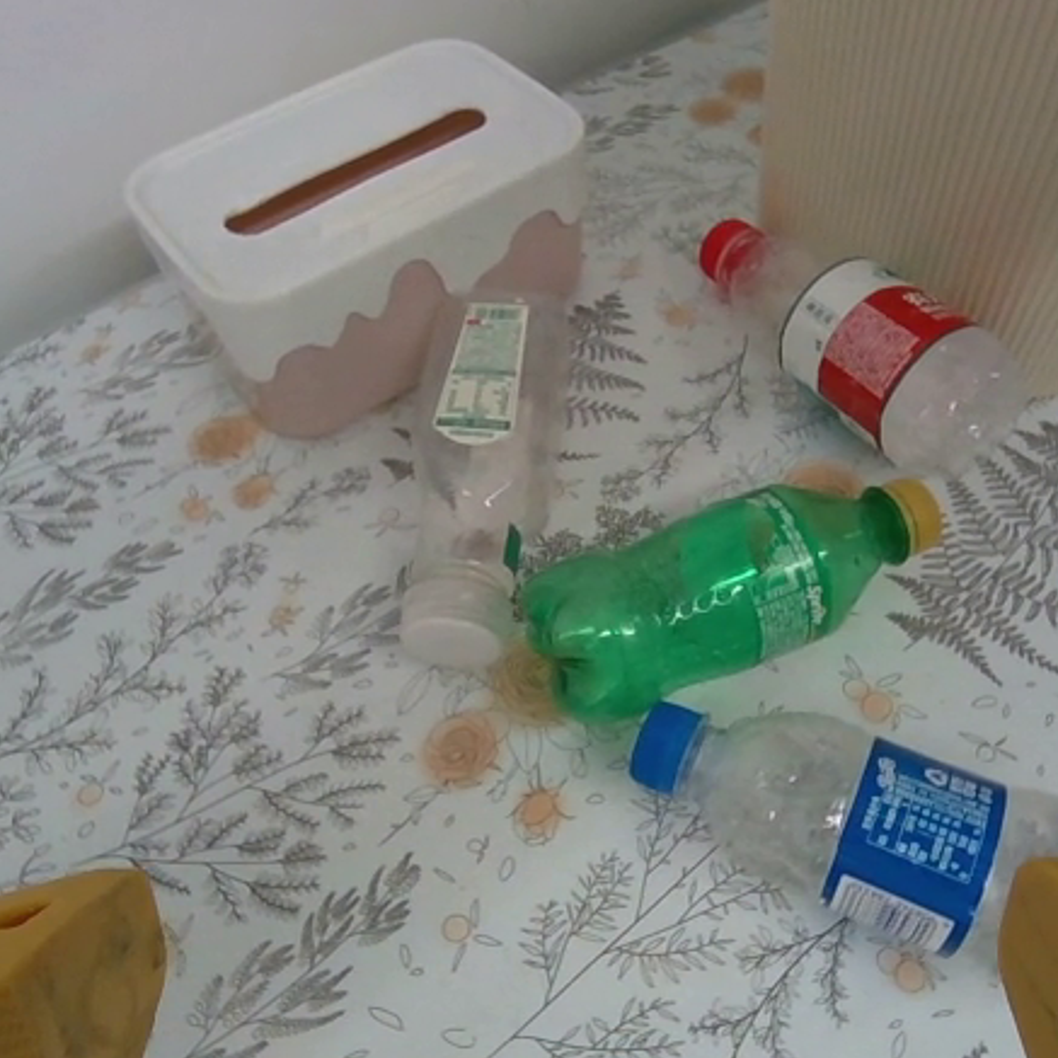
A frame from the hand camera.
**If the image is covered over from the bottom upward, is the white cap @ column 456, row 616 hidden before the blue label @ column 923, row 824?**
no

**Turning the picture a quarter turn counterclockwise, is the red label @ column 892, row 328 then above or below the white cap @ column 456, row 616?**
above

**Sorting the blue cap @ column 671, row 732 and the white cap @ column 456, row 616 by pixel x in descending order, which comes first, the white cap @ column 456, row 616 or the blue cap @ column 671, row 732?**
the blue cap

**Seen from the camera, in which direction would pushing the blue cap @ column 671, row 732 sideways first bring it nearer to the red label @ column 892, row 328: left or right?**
right

